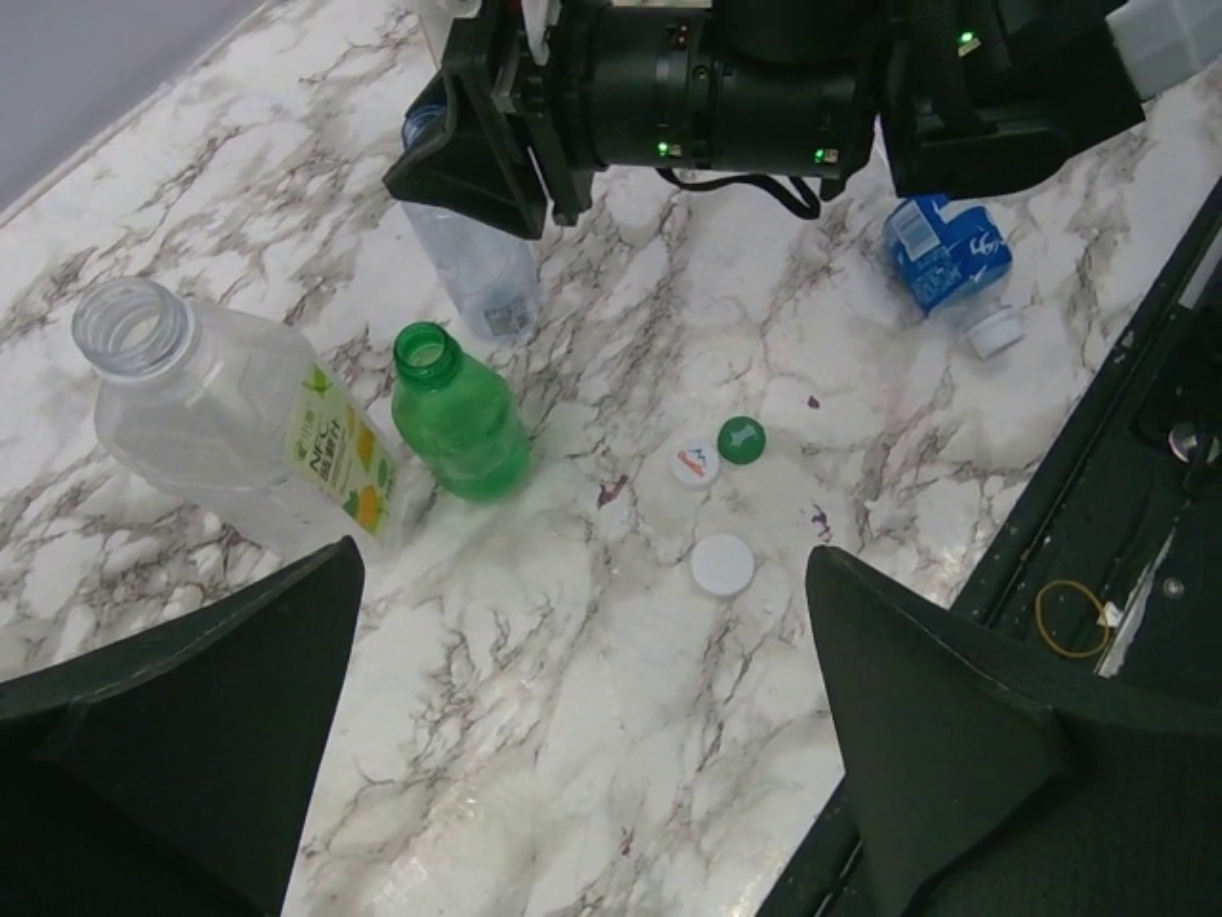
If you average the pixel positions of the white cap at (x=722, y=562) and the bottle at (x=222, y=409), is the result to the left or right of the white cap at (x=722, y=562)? left
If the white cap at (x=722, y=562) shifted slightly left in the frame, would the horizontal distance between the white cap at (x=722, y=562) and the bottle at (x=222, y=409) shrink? yes
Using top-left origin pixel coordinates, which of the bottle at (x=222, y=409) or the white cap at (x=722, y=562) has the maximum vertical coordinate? the white cap
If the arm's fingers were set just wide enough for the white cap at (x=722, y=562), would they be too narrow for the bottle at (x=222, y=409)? yes
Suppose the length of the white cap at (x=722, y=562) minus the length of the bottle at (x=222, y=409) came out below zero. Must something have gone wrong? no
